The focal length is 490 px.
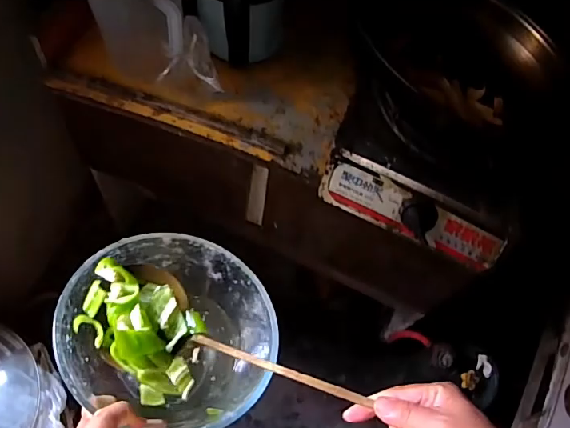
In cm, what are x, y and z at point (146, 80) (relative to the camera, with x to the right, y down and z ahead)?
(-21.3, -22.3, 75.9)

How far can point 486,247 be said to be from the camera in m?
0.67

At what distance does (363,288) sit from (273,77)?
0.51 meters

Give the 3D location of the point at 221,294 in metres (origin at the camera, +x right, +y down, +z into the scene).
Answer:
(-0.075, 0.095, 0.571)

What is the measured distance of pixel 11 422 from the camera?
81.2 cm

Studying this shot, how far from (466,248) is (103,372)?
51.6cm

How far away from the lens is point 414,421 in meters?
0.37

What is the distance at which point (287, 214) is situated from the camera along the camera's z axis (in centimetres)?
93.8

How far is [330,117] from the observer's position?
824 mm

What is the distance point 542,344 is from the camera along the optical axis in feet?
3.91

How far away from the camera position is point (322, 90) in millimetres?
849

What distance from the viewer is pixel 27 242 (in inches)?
55.62

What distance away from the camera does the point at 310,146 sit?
0.79 meters

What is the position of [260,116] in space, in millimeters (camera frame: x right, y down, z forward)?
(-36, -162, 808)
